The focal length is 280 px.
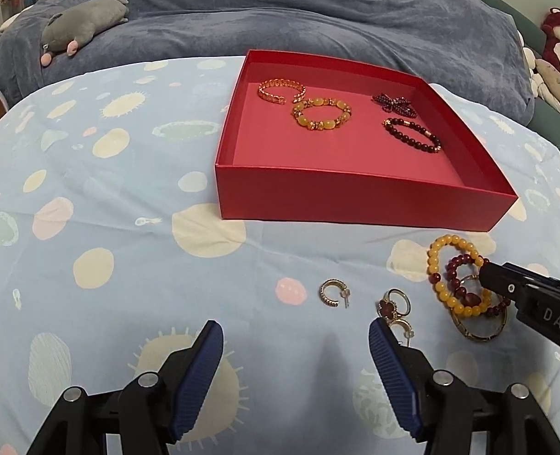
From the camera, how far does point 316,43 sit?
2.403 feet

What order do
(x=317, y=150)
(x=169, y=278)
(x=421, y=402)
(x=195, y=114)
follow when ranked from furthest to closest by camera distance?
(x=195, y=114) → (x=317, y=150) → (x=169, y=278) → (x=421, y=402)

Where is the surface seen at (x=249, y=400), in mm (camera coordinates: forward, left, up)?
(127, 17, -90)

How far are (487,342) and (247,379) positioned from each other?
0.555 ft

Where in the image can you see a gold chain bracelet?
(281,90)

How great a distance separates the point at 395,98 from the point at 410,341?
13.20 inches

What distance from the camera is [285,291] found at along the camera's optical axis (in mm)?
168

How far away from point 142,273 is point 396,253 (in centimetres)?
17.4

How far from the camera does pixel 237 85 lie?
233 millimetres

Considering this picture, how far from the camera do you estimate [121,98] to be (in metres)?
0.316

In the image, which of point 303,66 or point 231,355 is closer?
point 231,355

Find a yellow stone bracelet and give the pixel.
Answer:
(320, 114)

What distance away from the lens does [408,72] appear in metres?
0.767

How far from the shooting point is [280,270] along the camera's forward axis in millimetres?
177

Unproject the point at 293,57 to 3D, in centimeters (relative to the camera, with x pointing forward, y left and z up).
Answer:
(31.3, -1.4, 21.7)

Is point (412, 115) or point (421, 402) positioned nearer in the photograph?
point (421, 402)

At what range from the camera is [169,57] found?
0.713m

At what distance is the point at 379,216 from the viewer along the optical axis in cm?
19.6

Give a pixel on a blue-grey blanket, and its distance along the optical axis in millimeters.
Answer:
(294, 6), 910 millimeters

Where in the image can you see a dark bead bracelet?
(412, 133)

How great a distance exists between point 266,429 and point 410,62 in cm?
102.3
